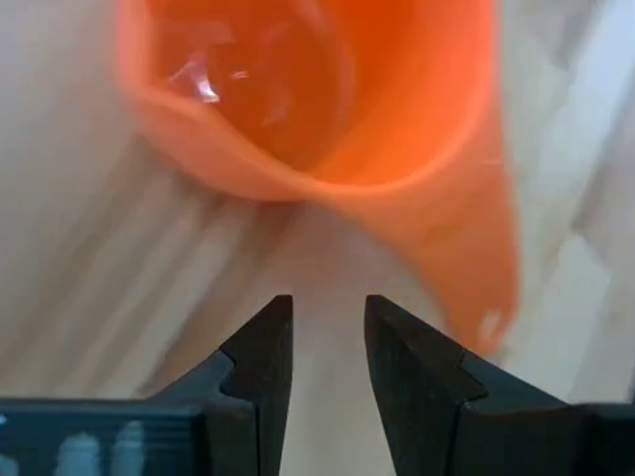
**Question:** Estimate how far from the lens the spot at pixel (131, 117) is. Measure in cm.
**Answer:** 11.2 centimetres

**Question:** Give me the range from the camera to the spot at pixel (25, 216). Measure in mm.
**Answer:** 100 millimetres

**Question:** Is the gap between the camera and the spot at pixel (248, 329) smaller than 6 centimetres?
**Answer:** no

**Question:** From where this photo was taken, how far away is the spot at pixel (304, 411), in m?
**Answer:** 0.139 metres

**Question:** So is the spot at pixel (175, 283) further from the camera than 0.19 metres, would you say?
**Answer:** no

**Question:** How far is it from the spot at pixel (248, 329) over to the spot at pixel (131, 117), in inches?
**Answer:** 2.7 inches

